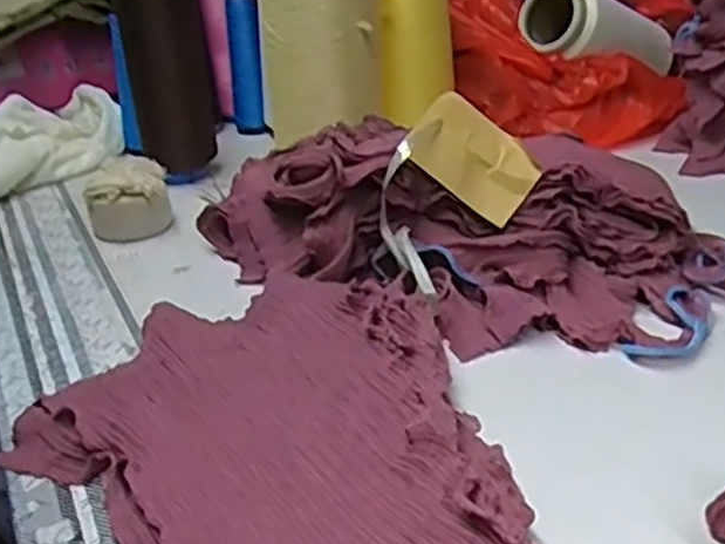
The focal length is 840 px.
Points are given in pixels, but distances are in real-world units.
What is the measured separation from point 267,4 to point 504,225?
0.339m

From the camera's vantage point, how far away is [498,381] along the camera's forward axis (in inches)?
20.85

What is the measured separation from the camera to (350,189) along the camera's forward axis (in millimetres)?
626

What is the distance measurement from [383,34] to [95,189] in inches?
12.52

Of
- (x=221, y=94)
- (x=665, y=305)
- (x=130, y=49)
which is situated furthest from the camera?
(x=221, y=94)

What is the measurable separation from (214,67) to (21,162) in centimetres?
29.3

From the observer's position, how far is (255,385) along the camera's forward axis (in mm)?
507

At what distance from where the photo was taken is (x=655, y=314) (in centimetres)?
58.9

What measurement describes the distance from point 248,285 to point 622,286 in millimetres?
289

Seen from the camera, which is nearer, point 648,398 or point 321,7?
point 648,398

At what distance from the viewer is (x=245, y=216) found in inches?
27.54

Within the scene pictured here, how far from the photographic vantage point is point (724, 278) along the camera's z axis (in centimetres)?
60.1

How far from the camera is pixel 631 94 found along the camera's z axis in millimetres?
944

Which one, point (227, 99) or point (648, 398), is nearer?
point (648, 398)

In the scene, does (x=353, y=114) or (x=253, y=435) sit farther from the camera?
(x=353, y=114)

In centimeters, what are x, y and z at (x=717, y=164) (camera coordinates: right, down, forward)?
(34.7, -10.4, 84.0)

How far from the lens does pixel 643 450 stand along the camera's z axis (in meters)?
0.469

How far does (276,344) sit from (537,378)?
167 millimetres

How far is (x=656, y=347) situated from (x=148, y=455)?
1.071ft

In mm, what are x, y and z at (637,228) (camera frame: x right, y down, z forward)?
(202, -32, 627)

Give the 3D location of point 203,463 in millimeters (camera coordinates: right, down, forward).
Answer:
(-83, 100, 432)

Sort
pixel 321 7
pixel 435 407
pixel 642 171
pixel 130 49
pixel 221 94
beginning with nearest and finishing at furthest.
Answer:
1. pixel 435 407
2. pixel 642 171
3. pixel 321 7
4. pixel 130 49
5. pixel 221 94

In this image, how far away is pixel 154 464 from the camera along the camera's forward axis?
429 millimetres
